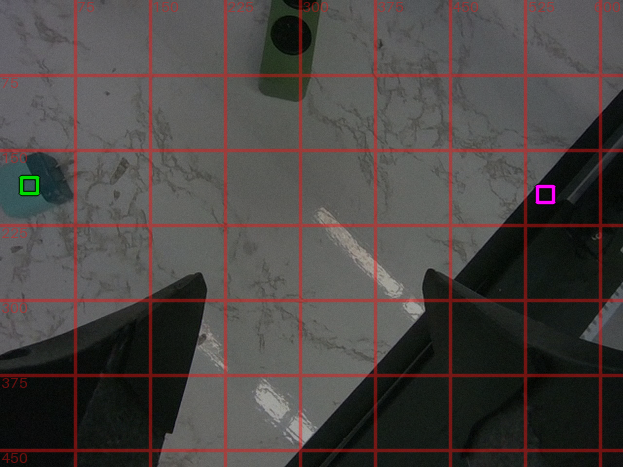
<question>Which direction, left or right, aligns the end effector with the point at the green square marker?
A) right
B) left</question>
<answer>B)</answer>
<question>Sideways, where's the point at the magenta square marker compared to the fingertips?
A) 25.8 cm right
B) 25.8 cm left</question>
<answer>A)</answer>
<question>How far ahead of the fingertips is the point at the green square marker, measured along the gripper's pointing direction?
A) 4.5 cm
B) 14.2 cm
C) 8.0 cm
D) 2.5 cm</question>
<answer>B)</answer>
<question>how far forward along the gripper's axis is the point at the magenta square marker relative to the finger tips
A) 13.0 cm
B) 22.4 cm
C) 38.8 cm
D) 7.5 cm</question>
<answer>B)</answer>
